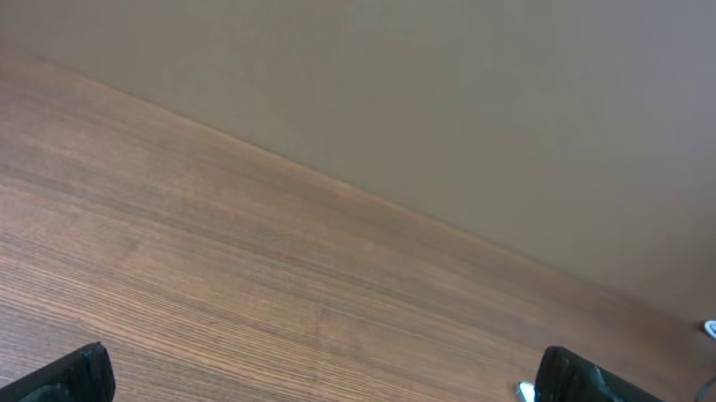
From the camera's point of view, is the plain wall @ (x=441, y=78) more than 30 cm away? yes
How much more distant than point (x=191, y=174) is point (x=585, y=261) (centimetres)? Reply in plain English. With point (x=191, y=174) set to zero depth, point (x=585, y=261) sits at 25.3 cm.
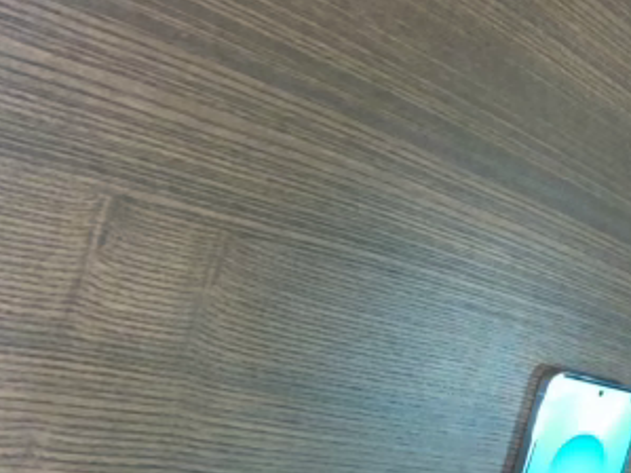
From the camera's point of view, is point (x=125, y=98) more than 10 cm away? yes
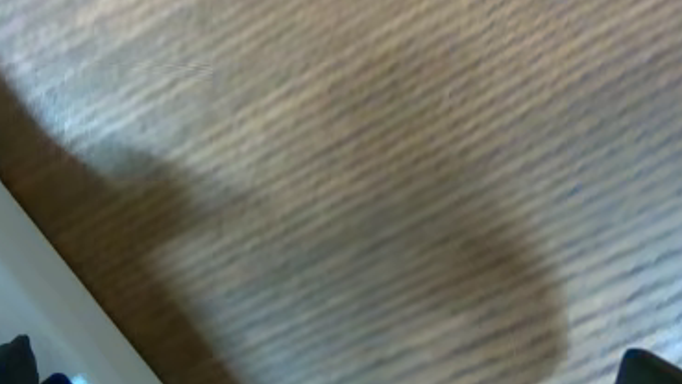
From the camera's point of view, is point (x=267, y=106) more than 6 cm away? yes
